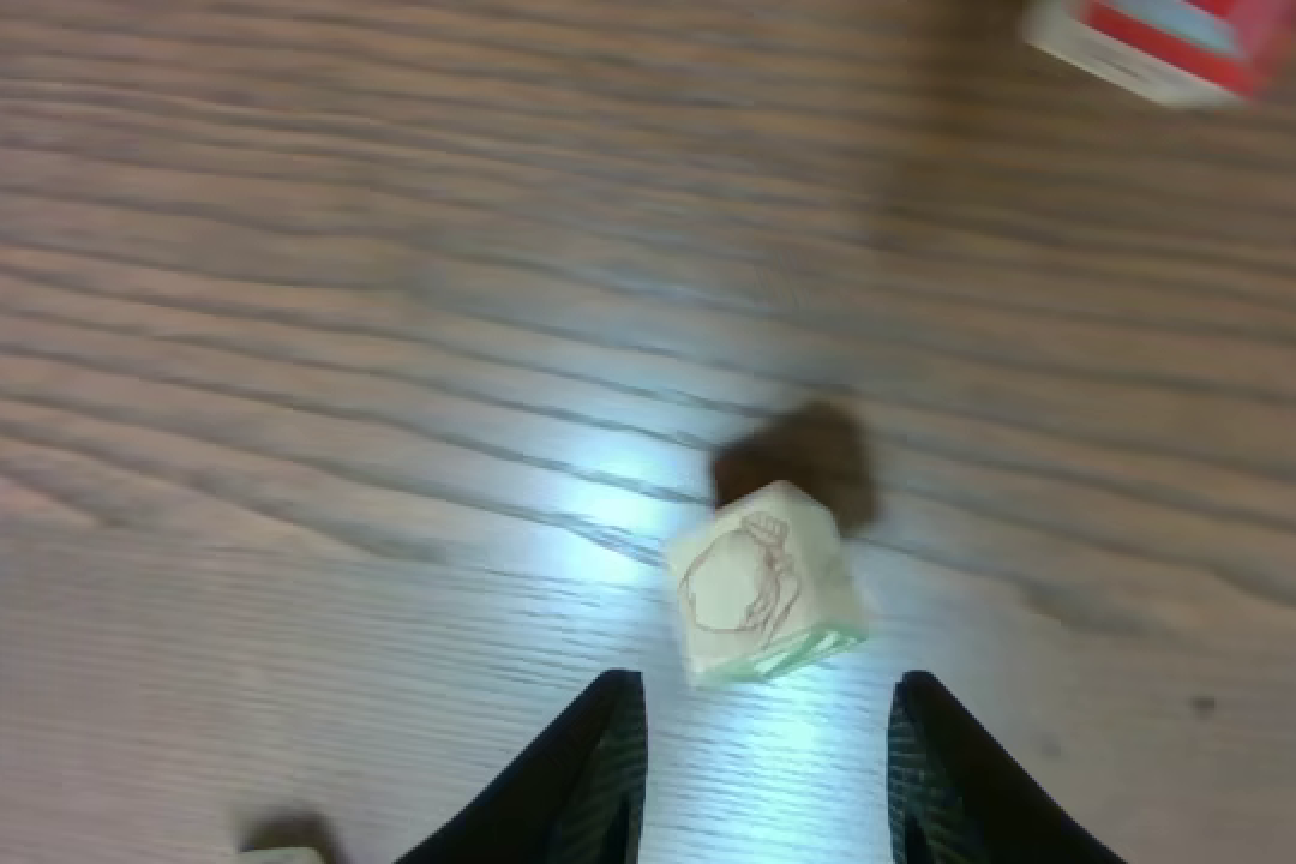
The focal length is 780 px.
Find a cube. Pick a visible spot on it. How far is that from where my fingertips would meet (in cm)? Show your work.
Where the fingertips would meet: at (752, 708), depth ~ 9.5 cm
Cube: at (771, 613), depth ~ 15.2 cm
Ahead = object depth - fingertip depth = 15.2 - 9.5 = 5.7 cm
Right of the fingertips ~ 0.3 cm
Down from the fingertips ~ 0.1 cm
Total distance = sqrt(ahead**2 + right**2 + down**2) = sqrt(5.7**2 + 0.3**2 + 0.1**2) = 5.7 cm
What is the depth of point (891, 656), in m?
0.20
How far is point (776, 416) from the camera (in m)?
0.18
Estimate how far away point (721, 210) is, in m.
0.16
